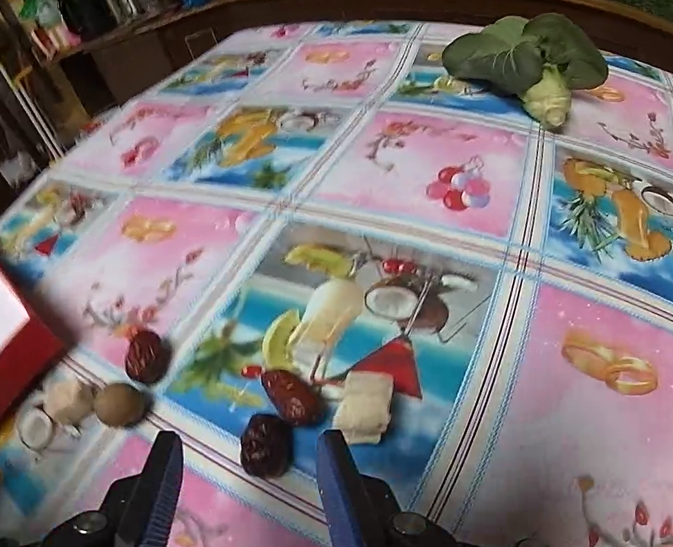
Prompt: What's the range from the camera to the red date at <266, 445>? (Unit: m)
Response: around 0.146 meters

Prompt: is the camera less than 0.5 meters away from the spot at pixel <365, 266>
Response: yes

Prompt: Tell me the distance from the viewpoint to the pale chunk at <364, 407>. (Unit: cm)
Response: around 14.4 centimeters

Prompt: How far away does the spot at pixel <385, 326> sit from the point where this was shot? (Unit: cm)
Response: around 19.4 centimeters

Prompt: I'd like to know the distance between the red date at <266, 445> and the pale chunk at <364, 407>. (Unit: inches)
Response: around 1.5 inches

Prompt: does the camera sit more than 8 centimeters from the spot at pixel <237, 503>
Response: yes

